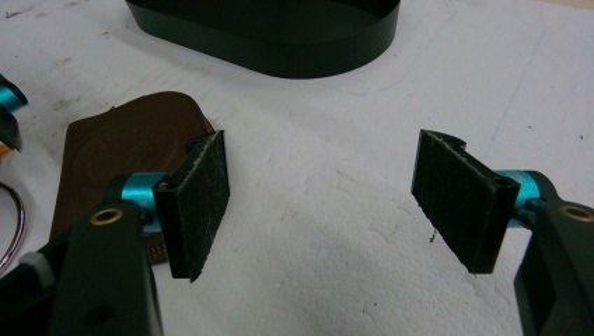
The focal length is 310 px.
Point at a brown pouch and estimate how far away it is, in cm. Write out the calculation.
Pixel: (130, 140)
Opposite edges: (60, 181), (196, 104)
Size in the image = sqrt((196 - 60)**2 + (181 - 104)**2) = 156 px
Actual size ~ 8.2 cm
Distance from the camera = focal length * actual size / size in the image = 310 * 8.2 / 156 = 16.3 cm
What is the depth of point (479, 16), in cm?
26.6
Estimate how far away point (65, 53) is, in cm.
29.9
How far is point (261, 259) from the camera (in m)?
0.147
